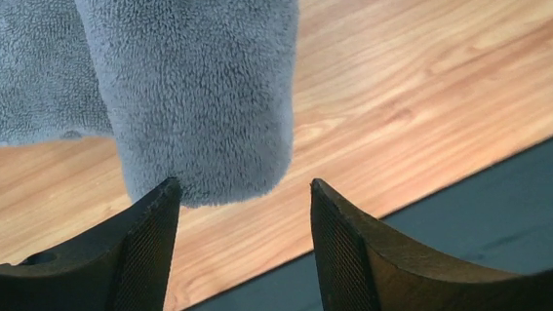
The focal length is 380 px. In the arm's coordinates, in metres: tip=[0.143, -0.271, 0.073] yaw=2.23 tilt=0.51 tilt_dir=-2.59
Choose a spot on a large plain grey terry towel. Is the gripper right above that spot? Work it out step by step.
Large plain grey terry towel: at (66, 32)
Where the gripper would land: (244, 188)
Error right in the picture: about -0.075 m
Error up in the picture: about 0.057 m
Picture right, in the arm's axes = (cos(yaw), sin(yaw)) = (cos(2.23), sin(2.23)) = (-0.612, 0.790)
Picture up, in the arm's axes = (-sin(yaw), cos(yaw)) = (-0.790, -0.612)
Move = error right * picture right + error up * picture up = -0.075 * (-0.612, 0.790) + 0.057 * (-0.790, -0.612) = (0.001, -0.094) m
Target = tip + move = (0.143, -0.271) + (0.001, -0.094) = (0.144, -0.365) m
Distance to move = sqrt(0.001^2 + (-0.094)^2) = 0.094 m
Lined up (within 0.02 m)? 0.094 >= 0.02, so no
